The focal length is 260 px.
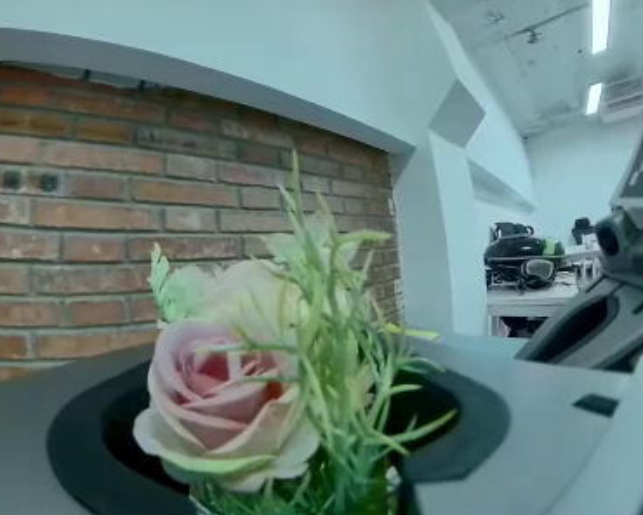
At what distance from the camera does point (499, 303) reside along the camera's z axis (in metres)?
1.140

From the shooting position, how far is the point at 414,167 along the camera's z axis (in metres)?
0.949

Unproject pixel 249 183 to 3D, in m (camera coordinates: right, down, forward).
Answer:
(-0.174, -0.177, 0.600)

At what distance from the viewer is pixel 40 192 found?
30.0cm

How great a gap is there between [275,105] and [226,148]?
0.528 ft

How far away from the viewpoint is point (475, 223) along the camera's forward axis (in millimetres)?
1103

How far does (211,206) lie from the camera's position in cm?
53.4

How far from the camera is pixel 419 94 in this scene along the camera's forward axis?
873 millimetres

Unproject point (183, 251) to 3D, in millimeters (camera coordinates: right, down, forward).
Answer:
(-280, -5, 493)

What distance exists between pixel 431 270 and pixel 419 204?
0.245 meters

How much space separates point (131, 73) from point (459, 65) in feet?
3.720

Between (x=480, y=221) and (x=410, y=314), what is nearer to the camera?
(x=410, y=314)

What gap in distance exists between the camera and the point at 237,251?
0.577 m

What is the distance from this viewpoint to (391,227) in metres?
1.009

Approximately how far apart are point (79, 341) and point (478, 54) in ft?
12.260

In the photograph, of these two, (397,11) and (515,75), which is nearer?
(397,11)

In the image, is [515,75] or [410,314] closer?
[410,314]

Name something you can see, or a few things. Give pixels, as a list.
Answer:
- rose [219, 392]
